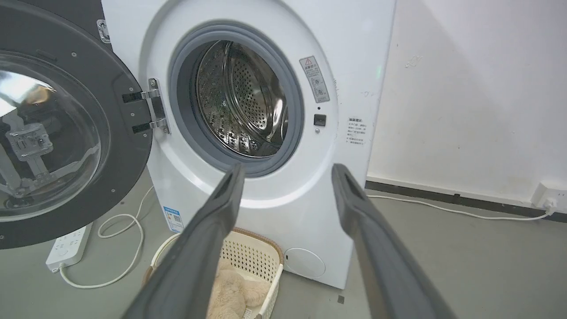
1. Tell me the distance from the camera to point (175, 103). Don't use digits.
fifty-three centimetres
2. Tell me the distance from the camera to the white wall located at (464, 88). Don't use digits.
seventy-two centimetres
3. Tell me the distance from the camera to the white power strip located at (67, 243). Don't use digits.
seventy-three centimetres
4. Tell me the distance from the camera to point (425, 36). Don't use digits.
seventy centimetres
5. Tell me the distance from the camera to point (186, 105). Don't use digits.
fifty-six centimetres
